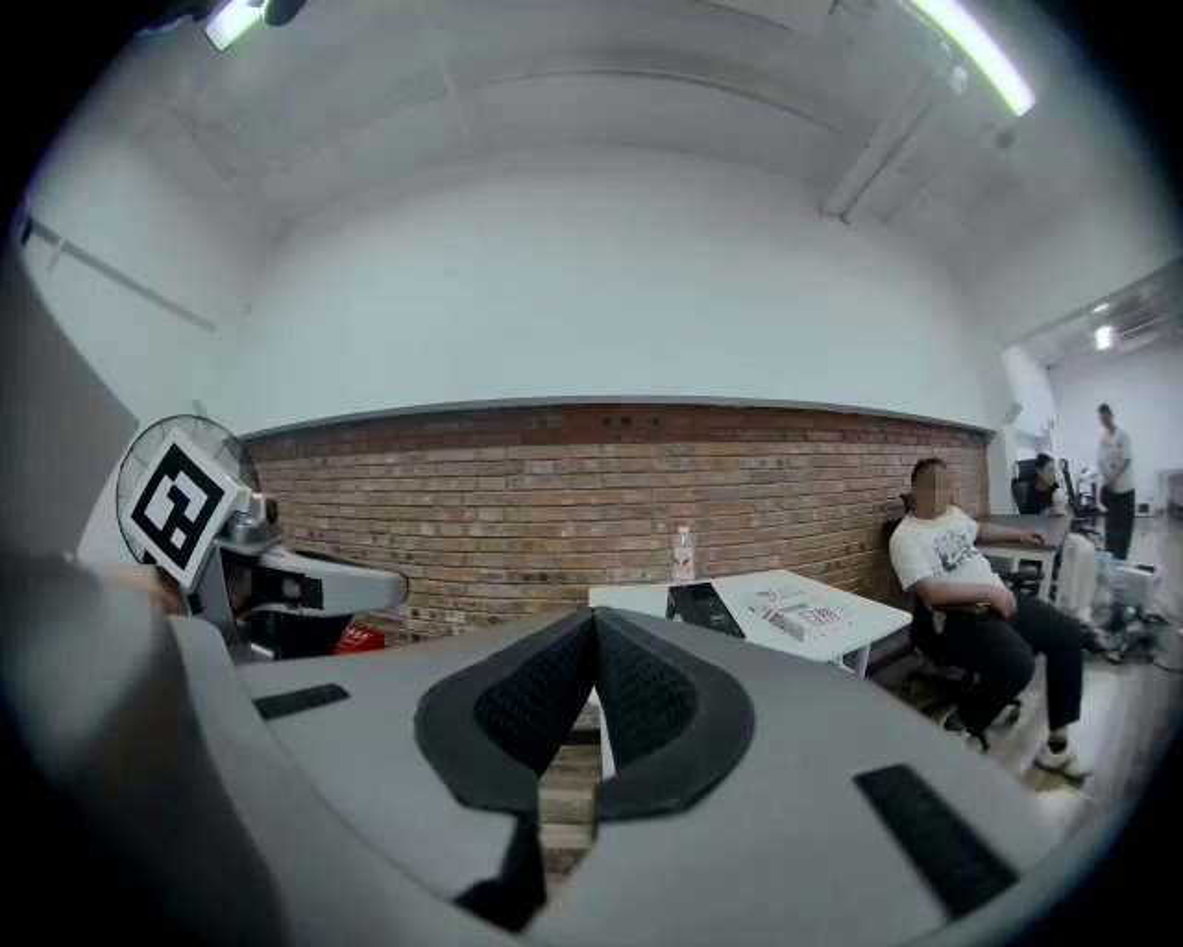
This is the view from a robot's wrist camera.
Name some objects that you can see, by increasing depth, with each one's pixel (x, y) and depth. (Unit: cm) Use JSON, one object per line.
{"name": "white printed box", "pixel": [804, 616], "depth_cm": 52.3}
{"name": "black box", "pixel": [701, 603], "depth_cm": 61.5}
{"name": "clear plastic bottle", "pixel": [684, 544], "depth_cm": 87.4}

